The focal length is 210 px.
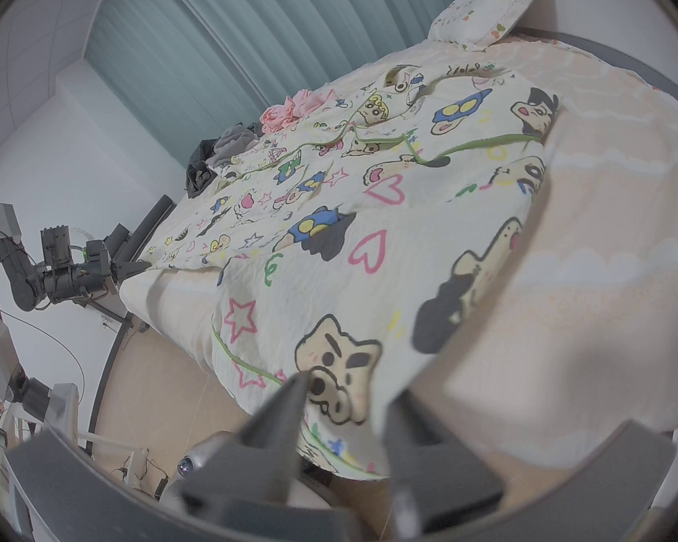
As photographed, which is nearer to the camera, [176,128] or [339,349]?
[339,349]

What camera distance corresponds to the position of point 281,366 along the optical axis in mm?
101

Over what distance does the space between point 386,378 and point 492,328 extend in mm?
47

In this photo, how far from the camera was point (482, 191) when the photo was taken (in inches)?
3.12

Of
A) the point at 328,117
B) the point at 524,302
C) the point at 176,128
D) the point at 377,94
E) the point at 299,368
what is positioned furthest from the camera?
the point at 176,128

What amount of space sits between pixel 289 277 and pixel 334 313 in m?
0.037

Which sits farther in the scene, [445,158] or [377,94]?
[377,94]

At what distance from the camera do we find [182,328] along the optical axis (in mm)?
196

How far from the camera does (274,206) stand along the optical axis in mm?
211

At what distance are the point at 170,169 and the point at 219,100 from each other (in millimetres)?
1267

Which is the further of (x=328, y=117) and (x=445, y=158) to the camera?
(x=328, y=117)

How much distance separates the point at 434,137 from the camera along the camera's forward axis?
125mm

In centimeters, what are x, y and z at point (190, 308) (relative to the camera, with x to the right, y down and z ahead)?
(-16.1, 4.2, 19.6)

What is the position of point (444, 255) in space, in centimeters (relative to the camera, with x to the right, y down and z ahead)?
(4.2, -0.6, 7.8)

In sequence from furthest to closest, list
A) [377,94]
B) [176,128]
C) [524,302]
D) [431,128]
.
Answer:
[176,128]
[377,94]
[431,128]
[524,302]

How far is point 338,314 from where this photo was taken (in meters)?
0.095

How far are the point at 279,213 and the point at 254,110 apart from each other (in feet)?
6.524

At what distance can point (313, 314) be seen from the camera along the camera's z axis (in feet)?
0.334

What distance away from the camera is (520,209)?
0.217 feet

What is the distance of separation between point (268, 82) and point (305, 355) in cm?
199.5

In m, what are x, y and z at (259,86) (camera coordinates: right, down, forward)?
(-0.646, -1.503, 1.278)

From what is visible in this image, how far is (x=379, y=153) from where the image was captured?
0.166m

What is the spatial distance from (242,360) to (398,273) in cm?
9.8
